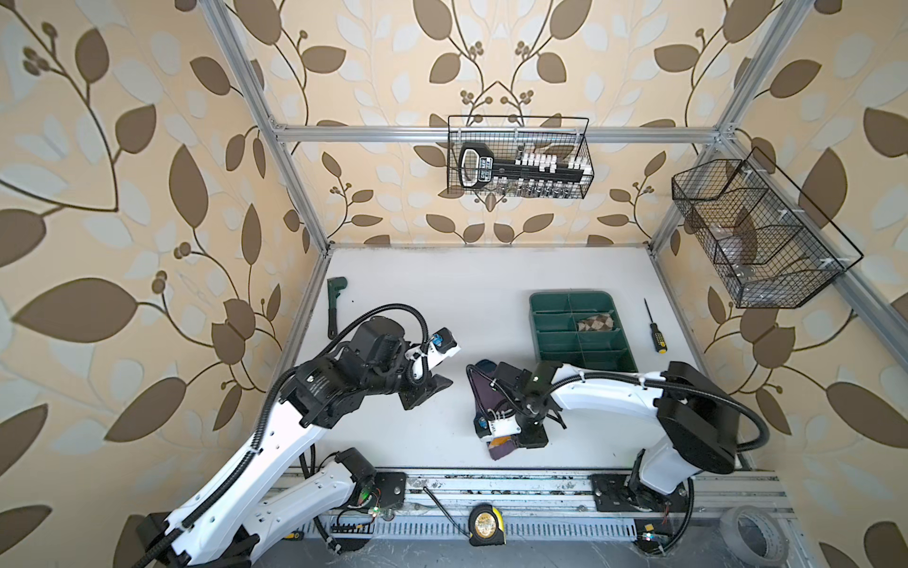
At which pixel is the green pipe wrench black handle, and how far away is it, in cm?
(334, 284), 110.1 cm
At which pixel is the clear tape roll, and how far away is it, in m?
(756, 536), 0.701 m
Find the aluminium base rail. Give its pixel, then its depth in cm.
(441, 505), 73.5 cm
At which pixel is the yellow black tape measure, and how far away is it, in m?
(486, 522), 0.689 m
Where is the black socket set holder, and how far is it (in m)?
(528, 175), 0.846 m
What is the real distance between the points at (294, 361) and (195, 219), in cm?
44.3
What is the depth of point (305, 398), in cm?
44.2
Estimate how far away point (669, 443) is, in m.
0.461
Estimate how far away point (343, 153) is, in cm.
100.1
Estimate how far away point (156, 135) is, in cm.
61.2
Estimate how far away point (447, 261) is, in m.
1.210
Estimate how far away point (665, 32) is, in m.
0.768
